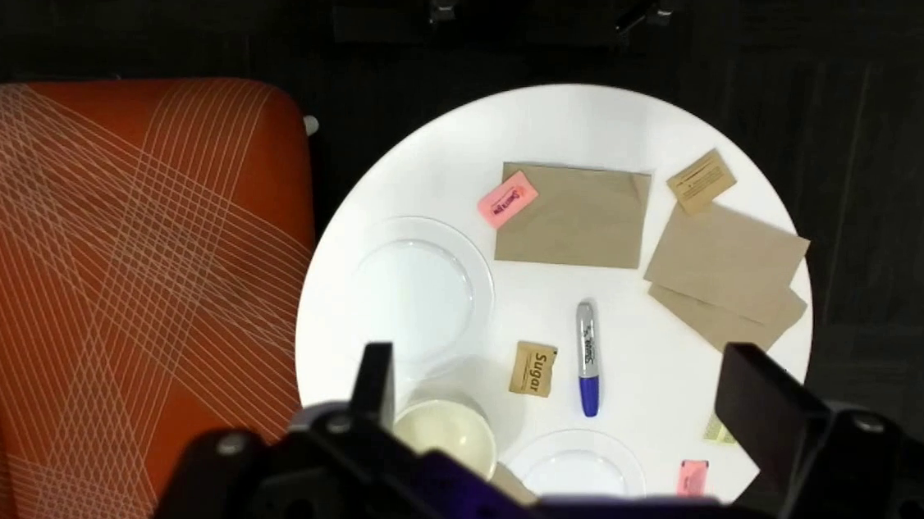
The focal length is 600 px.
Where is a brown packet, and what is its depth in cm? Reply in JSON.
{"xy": [534, 370], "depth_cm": 69.7}
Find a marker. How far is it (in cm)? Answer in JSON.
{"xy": [588, 356], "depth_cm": 68.1}
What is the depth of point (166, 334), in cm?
94.1
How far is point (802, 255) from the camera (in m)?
0.682
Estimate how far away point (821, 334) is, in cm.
144.4
